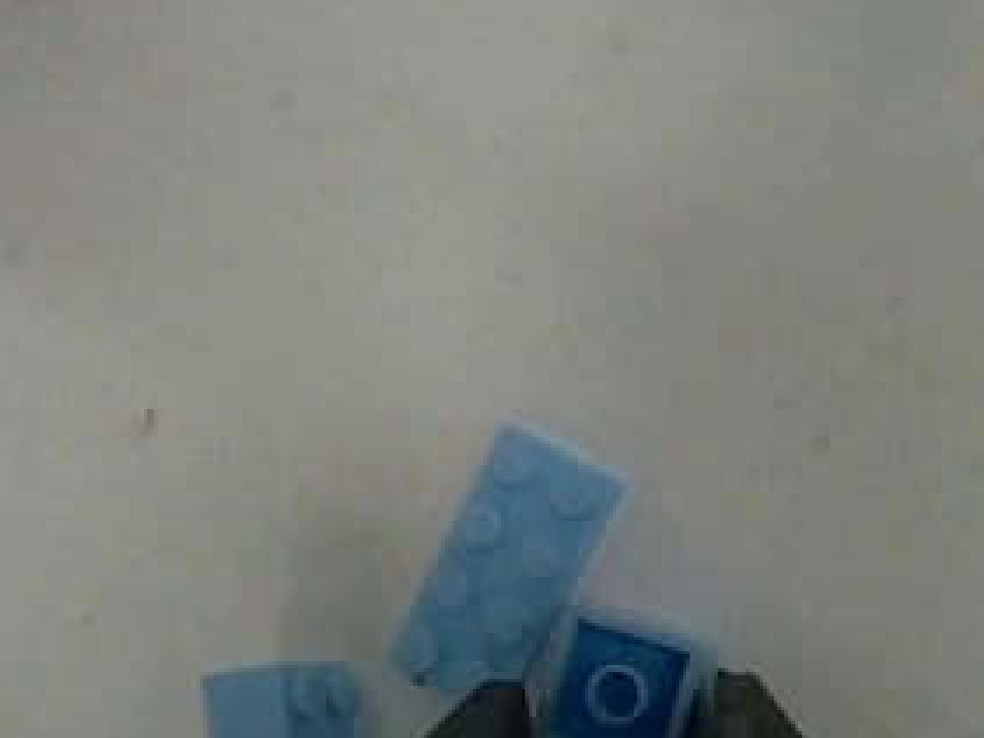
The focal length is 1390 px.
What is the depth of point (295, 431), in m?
0.168
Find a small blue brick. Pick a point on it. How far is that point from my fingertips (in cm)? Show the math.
Where the fingertips would meet: at (620, 710), depth ≈ 14.9 cm
Small blue brick: at (534, 519), depth ≈ 15.8 cm
Forward = object depth − fingertip depth = 15.8 − 14.9 = 0.9 cm
Right of the fingertips ≈ -1.0 cm
Down from the fingertips ≈ -2.1 cm
Straight-line distance = √(forward² + right² + down²) = √(0.9² + (-1.0)² + (-2.1)²) = 2.5 cm
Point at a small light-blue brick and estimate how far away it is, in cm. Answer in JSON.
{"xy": [285, 722], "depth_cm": 15.0}
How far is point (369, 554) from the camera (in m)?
0.165
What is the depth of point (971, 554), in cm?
14.7
